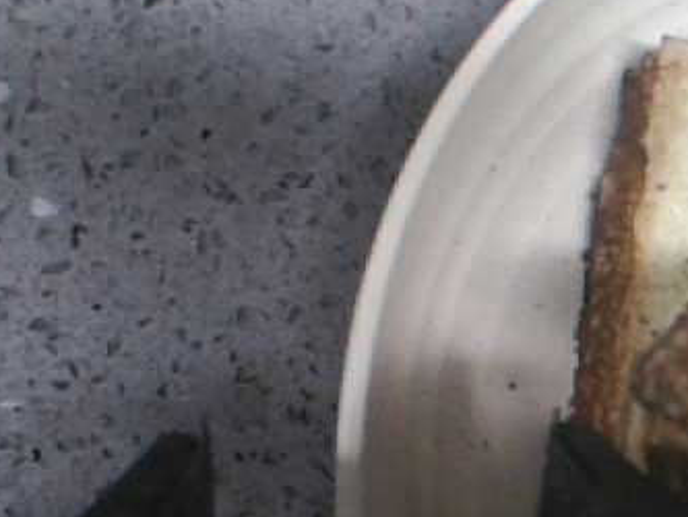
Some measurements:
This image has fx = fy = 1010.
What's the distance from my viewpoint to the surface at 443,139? About 13.0cm.
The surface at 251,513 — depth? About 14.6cm.
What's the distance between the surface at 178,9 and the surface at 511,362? About 7.3cm.
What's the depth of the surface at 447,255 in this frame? About 14.7cm.
